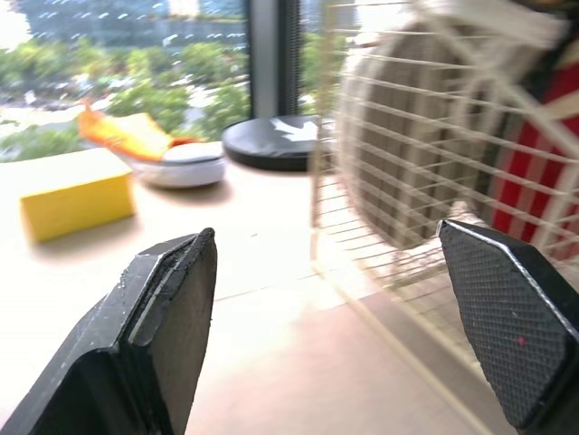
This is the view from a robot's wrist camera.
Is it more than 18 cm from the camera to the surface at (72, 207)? Yep.
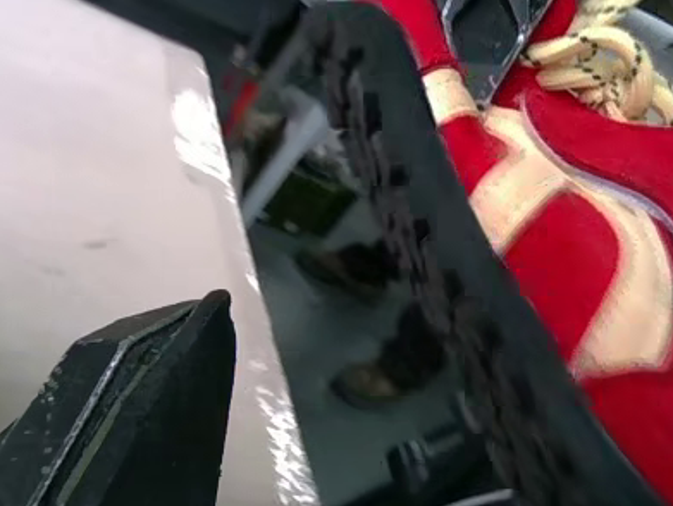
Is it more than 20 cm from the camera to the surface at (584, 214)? Nope.
